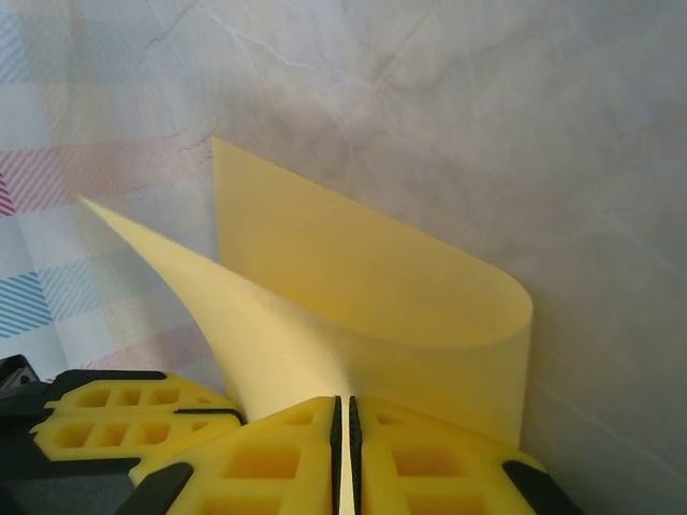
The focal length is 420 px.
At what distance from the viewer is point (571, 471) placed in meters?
0.064

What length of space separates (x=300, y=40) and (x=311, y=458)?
74 millimetres

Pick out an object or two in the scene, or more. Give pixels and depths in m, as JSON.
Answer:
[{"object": "loose curl", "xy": [376, 291], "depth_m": 0.083}]

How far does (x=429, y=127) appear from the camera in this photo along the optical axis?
0.065 m

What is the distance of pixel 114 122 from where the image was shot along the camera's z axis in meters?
0.169

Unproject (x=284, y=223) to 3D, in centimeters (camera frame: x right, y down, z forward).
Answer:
(-1.3, -0.8, 10.0)

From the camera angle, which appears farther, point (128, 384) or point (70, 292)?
point (70, 292)

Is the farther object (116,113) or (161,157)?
(116,113)

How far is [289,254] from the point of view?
10.3 centimetres

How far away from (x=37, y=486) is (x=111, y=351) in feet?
0.751

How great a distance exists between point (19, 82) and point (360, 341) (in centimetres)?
32.3

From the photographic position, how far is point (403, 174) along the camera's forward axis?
0.071m

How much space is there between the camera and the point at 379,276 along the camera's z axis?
82mm

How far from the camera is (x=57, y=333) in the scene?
0.621m

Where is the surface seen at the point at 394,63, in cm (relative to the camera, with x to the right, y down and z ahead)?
(0.9, -3.1, 6.6)

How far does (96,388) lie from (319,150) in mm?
131

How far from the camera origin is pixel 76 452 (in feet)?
0.417

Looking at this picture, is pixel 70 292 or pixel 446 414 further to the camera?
pixel 70 292
